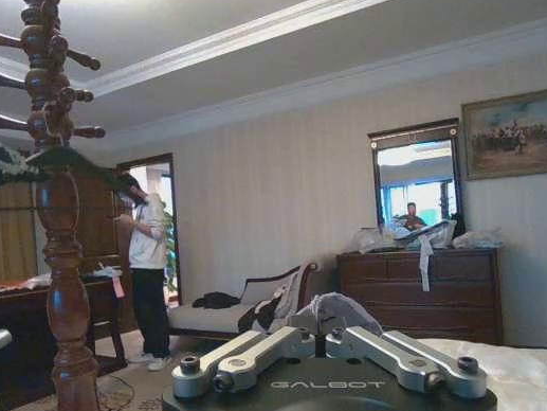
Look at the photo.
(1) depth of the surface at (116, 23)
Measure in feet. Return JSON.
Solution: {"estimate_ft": 10}
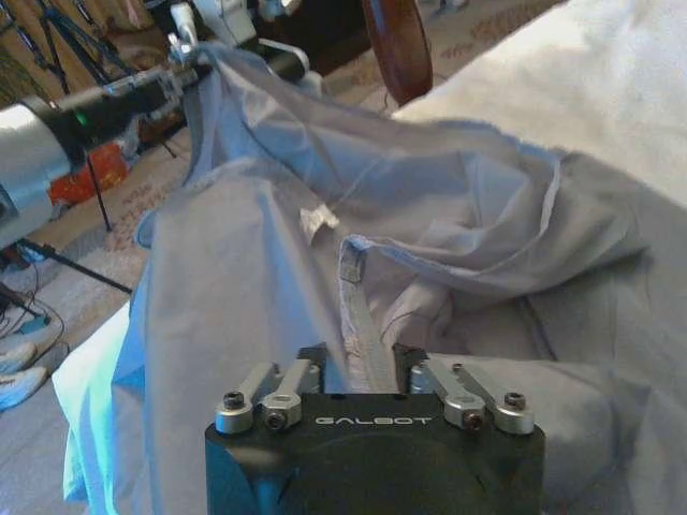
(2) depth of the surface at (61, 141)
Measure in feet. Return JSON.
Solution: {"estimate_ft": 1}
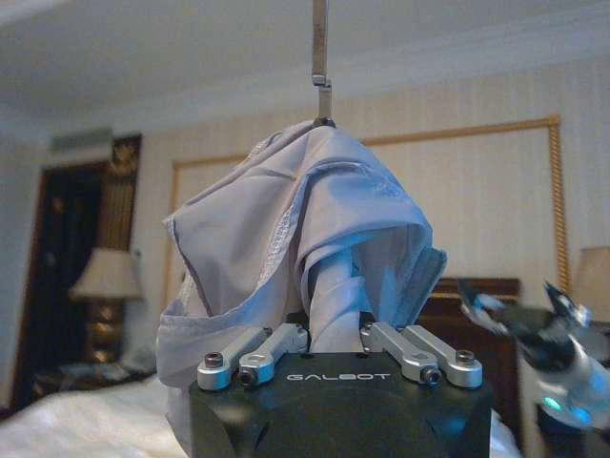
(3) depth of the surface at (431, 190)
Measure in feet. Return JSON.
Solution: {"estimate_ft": 7}
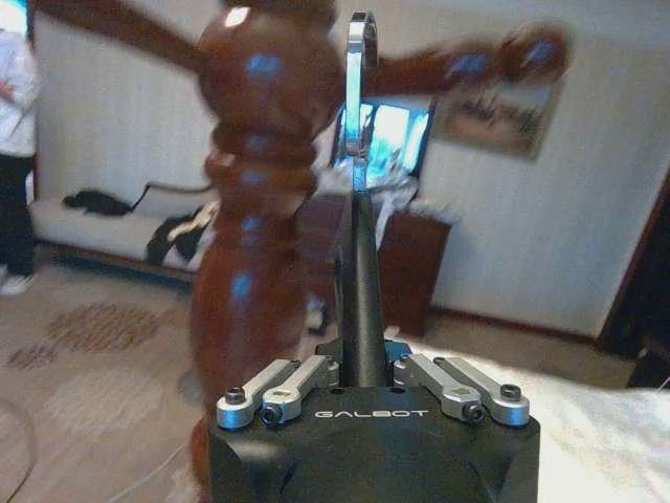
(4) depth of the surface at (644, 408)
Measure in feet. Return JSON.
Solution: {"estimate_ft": 5}
